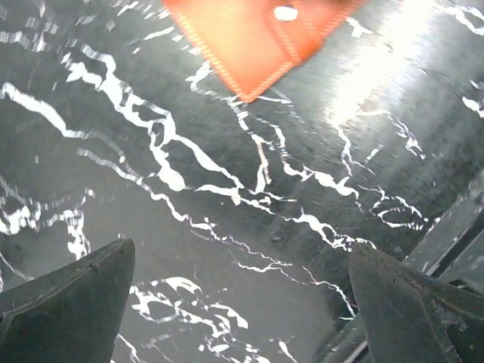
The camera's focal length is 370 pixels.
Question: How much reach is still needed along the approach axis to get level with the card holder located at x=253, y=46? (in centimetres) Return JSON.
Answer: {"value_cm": 14.3}

